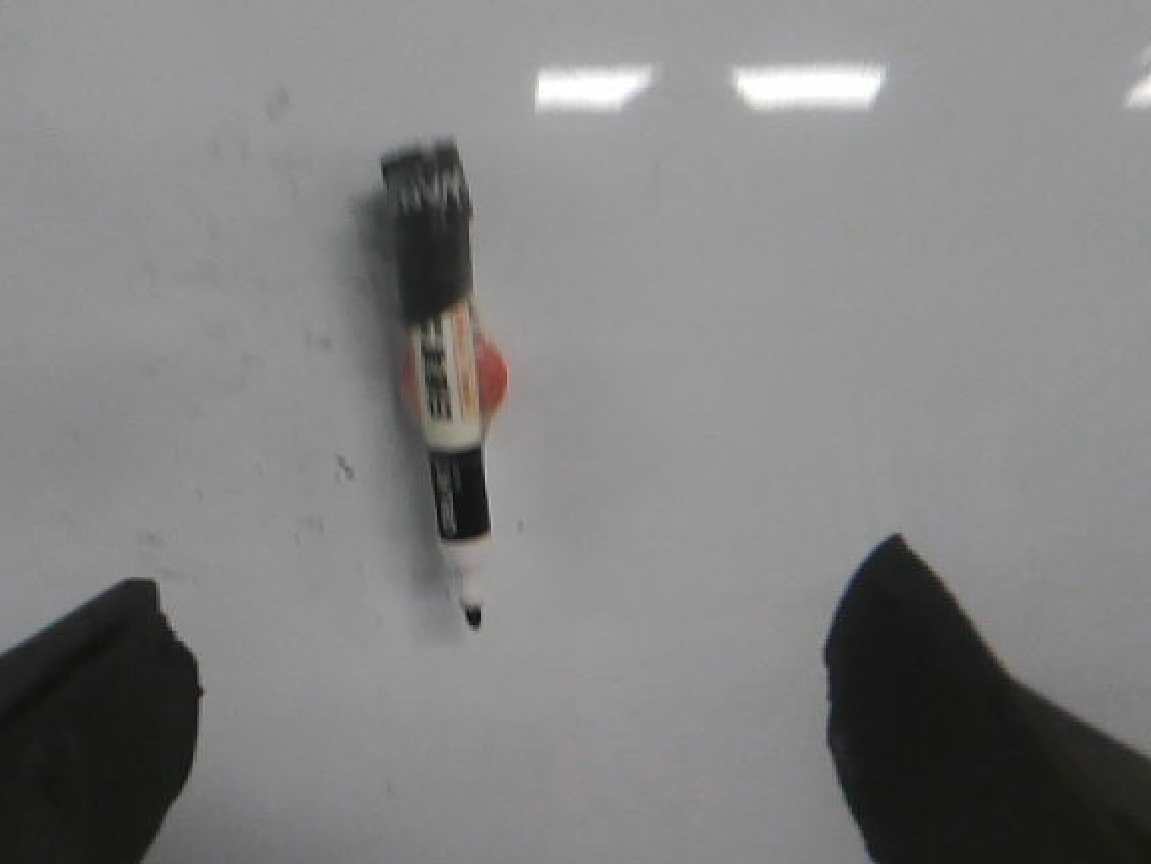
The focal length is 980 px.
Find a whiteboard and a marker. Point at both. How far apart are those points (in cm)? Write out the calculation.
Whiteboard: at (802, 328), depth: about 28.5 cm
Marker: at (425, 182), depth: about 24.3 cm
Gap in the image plane: about 11.1 cm
Depth gap = 28.5 - 24.3 = 4.2 cm
Total distance = sqrt(gap in the image plane^2 + depth gap^2) = sqrt(11.1^2 + 4.2^2) = 11.9 cm
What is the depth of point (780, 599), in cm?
31.1
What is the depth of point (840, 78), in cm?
26.5
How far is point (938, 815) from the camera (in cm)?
9.2
